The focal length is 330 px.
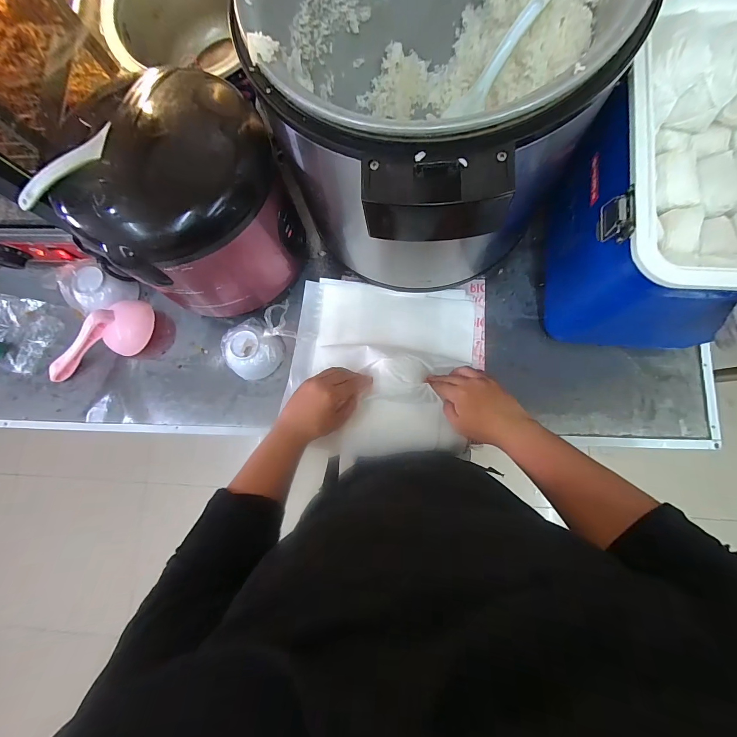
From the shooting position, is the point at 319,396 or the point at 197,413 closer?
the point at 319,396

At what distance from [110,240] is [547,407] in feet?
2.043

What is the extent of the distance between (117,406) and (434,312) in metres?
0.562

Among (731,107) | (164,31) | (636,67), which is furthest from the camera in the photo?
(164,31)

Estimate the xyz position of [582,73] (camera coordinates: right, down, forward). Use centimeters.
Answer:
(15.7, -21.6, 24.2)

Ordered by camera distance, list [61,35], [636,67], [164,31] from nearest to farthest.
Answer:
[636,67], [61,35], [164,31]

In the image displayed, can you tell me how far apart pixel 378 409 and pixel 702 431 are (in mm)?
478

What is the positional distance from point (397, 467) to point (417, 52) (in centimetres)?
60.3

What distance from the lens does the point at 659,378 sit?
50.7cm

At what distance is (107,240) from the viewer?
369mm

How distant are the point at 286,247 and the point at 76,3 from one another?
1.523 feet

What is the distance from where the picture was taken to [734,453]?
1.441 metres

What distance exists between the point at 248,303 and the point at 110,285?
252 mm

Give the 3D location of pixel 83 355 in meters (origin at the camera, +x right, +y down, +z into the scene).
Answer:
(-0.496, -0.023, 0.576)

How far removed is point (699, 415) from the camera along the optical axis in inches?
19.27

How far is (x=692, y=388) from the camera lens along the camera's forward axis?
49.4cm

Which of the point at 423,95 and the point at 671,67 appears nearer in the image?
the point at 671,67

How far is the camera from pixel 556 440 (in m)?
0.405

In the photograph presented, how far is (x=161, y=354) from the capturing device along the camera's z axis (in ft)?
1.899

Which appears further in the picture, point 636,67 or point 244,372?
point 244,372

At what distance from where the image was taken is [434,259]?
0.504m

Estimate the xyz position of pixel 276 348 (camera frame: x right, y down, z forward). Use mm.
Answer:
(-148, -33, 533)

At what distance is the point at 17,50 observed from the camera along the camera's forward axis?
0.415 m
